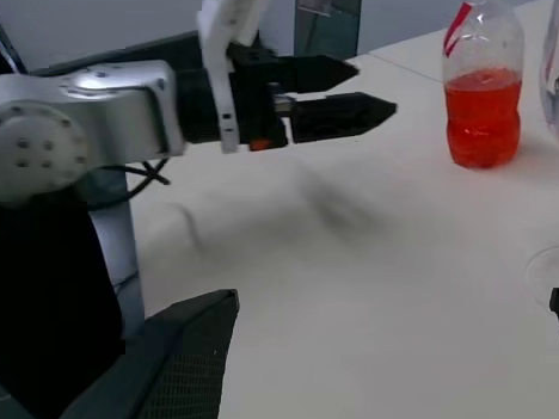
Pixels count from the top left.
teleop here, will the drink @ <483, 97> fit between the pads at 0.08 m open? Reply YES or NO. YES
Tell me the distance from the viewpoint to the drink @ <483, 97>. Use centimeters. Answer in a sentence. The range from the camera to the drink @ <483, 97> is 35.6 cm.
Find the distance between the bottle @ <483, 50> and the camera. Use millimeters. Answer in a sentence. In this image, the depth of the bottle @ <483, 50> is roughly 340 mm.
